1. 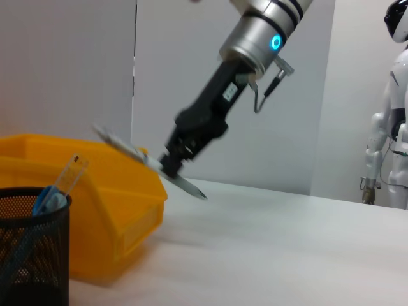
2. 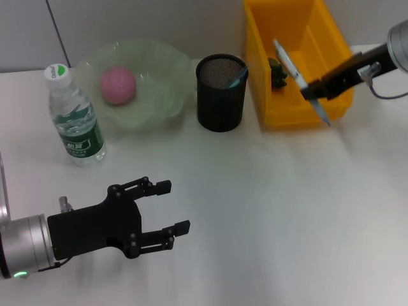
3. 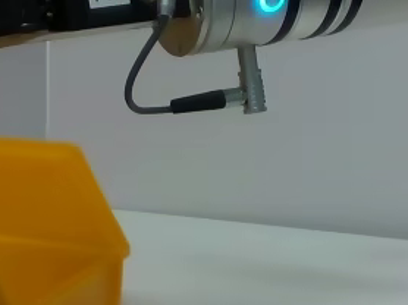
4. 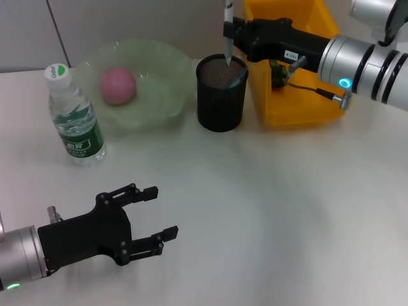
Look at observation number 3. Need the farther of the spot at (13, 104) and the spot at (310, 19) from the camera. The spot at (13, 104)
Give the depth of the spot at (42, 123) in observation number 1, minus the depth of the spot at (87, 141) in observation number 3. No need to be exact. -29 cm
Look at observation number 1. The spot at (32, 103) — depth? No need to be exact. 56 cm
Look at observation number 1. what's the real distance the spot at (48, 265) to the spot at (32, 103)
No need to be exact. 31 cm
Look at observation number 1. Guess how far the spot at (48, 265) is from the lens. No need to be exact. 32 cm
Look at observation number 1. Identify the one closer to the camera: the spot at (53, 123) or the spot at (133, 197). The spot at (133, 197)
